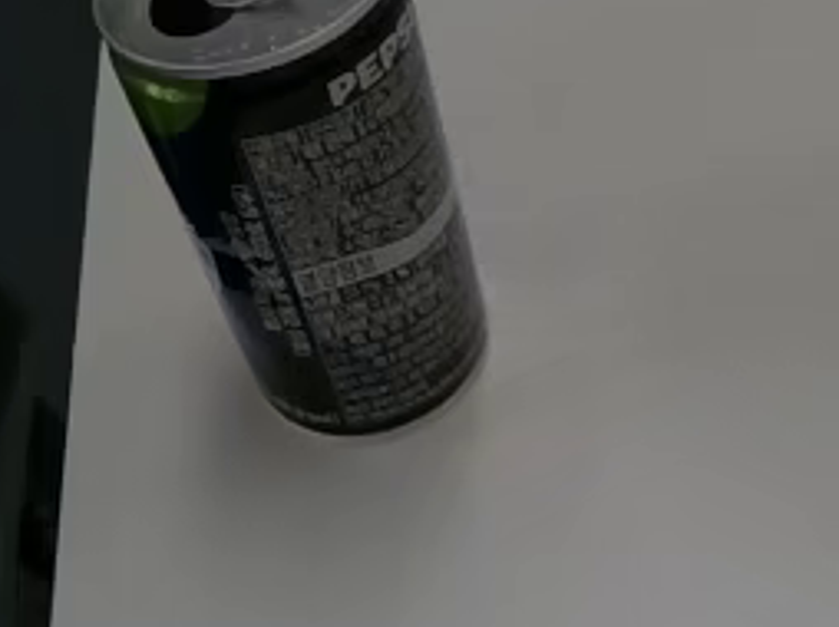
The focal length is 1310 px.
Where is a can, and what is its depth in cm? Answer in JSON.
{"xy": [285, 77], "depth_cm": 20.0}
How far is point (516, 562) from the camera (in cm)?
23.6
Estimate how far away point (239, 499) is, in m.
0.25
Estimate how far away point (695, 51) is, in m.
0.34
